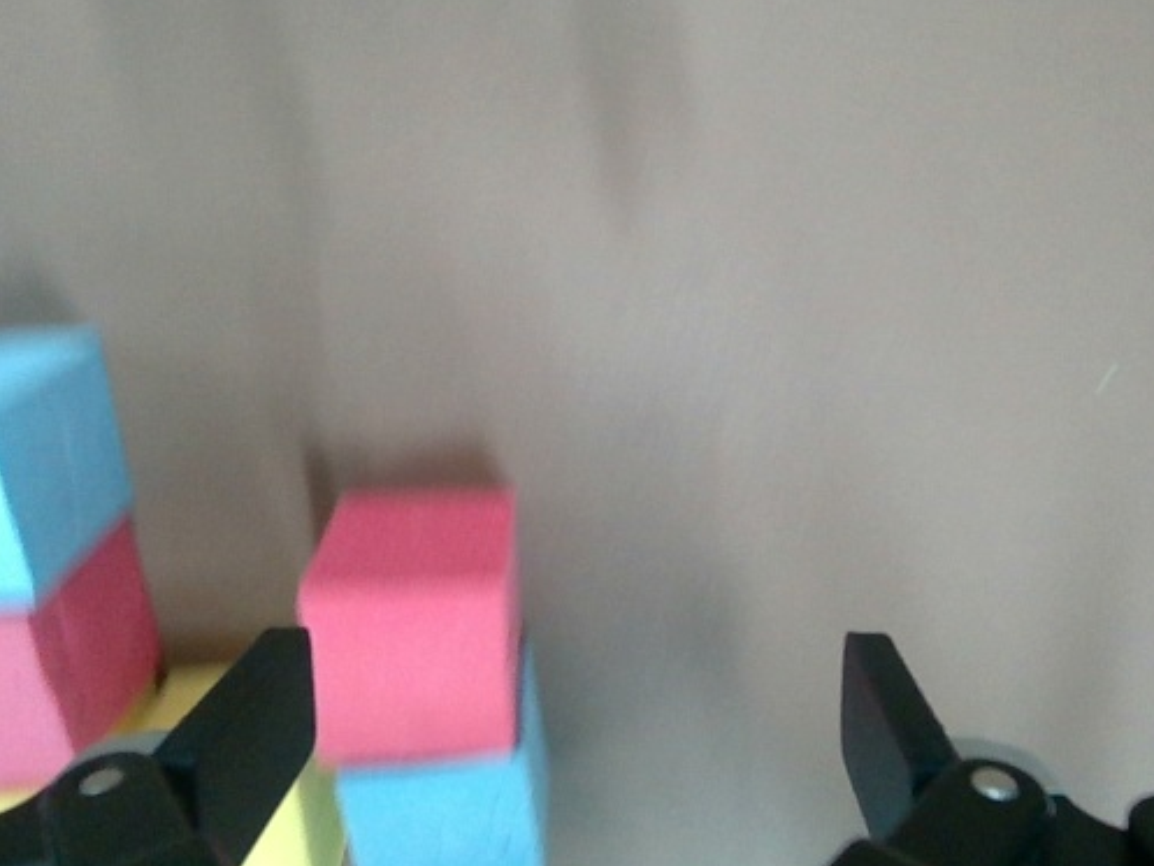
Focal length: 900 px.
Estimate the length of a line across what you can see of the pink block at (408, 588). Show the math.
True size ≈ 8.5 cm
Opposite edges: (403, 493), (417, 757)
Size in the image = sqrt((417 - 403)^2 + (757 - 493)^2) = 264 px
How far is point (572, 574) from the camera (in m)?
0.32
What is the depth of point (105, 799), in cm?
10.1
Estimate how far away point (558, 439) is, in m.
0.31
